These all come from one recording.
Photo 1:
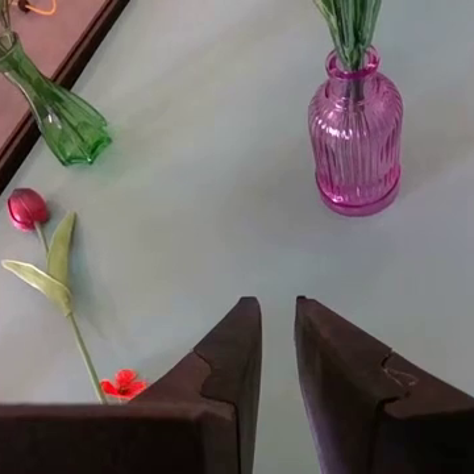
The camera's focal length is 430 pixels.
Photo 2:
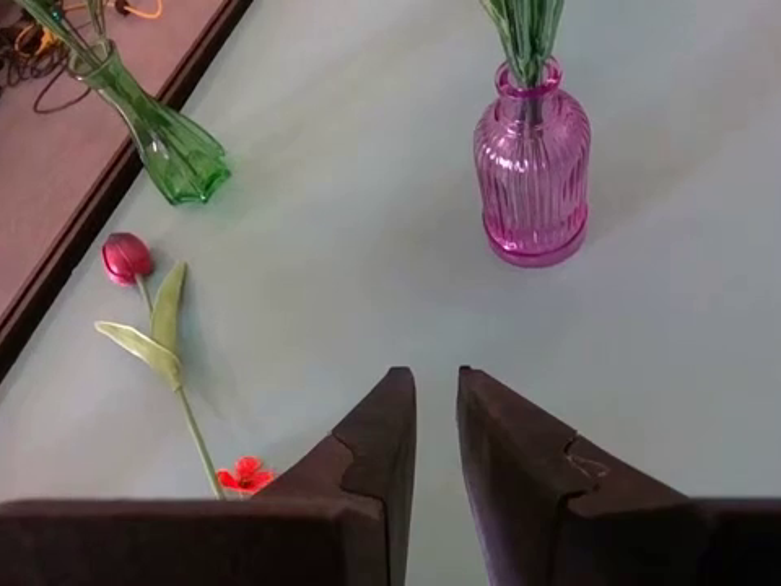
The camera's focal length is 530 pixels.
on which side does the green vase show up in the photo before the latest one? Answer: left
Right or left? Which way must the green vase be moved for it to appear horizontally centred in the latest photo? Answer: right
